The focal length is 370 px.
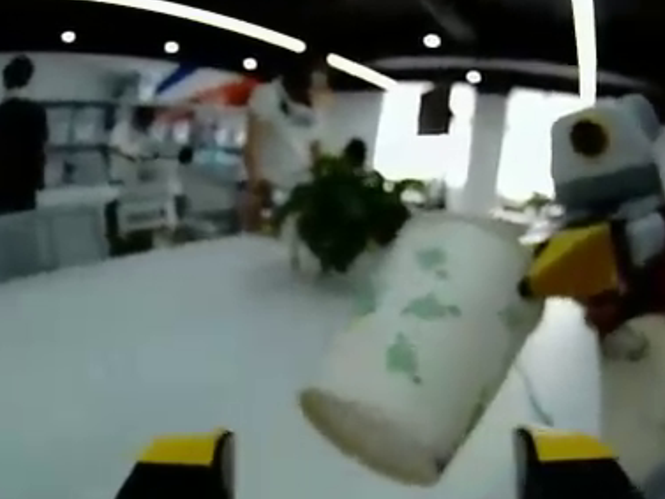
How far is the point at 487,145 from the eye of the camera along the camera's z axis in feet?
16.562

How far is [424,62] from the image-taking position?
457.5 centimetres

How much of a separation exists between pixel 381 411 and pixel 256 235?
4.429 ft

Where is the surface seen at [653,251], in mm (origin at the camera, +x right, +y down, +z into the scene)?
(158, -2, 136)

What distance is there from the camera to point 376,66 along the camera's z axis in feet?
16.886

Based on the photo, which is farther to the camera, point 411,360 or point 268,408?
point 268,408

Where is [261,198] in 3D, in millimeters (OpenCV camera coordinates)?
(-295, -214, 1541)

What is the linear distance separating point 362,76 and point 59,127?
457.3 cm

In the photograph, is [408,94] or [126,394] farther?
[408,94]

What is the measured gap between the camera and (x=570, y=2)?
247.3cm

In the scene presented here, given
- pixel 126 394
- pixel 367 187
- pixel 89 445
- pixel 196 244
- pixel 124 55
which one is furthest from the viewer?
pixel 124 55

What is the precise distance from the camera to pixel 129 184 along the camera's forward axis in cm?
272.3

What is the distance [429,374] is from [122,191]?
3036 mm

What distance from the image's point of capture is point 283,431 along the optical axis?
0.395m

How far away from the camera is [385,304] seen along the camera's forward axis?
12.2 centimetres

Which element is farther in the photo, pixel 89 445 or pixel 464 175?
pixel 464 175

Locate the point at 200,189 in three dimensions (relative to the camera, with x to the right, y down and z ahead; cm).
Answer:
(-112.9, -51.7, 303.4)

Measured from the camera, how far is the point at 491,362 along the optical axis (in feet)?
0.370

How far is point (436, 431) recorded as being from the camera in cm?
9.8

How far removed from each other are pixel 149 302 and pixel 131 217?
7.560 ft

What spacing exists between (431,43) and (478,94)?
5.373ft

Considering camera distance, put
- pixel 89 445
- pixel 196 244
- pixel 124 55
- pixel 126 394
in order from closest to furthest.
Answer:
pixel 89 445 → pixel 126 394 → pixel 196 244 → pixel 124 55
